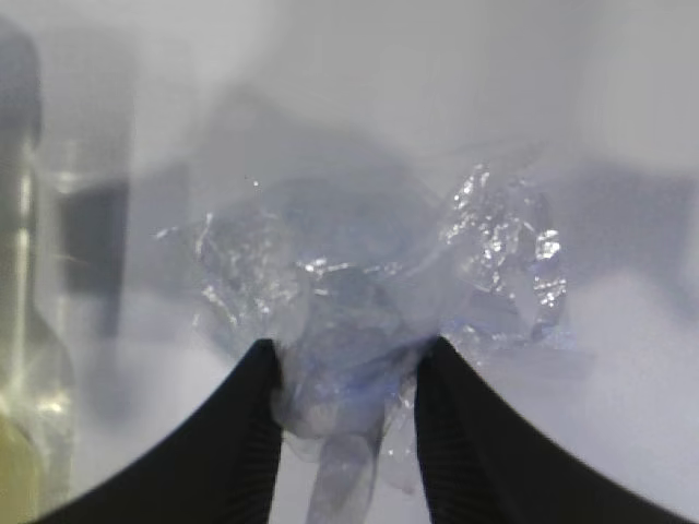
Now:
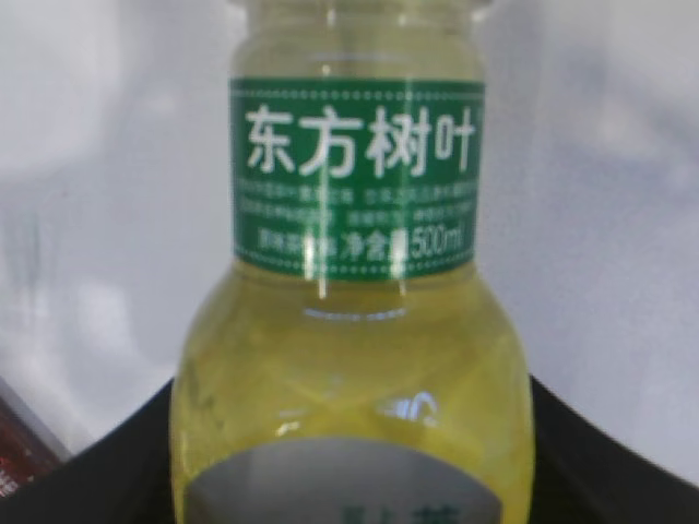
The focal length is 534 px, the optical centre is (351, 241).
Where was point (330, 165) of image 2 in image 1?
out of view
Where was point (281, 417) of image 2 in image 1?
out of view
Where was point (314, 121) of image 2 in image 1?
out of view
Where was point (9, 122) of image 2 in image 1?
out of view
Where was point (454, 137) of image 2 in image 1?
moved
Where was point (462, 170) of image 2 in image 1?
moved
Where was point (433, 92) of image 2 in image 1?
moved
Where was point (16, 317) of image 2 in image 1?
out of view
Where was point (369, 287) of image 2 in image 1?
out of view
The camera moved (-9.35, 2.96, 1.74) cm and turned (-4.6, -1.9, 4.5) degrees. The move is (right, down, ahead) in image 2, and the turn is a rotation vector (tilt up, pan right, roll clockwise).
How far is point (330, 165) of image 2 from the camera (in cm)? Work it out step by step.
In image 1: out of view, so can't triangulate
Depth by eye ~ 7.0 cm
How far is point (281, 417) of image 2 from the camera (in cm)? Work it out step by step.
In image 1: out of view, so can't triangulate
Depth by eye ~ 7.1 cm
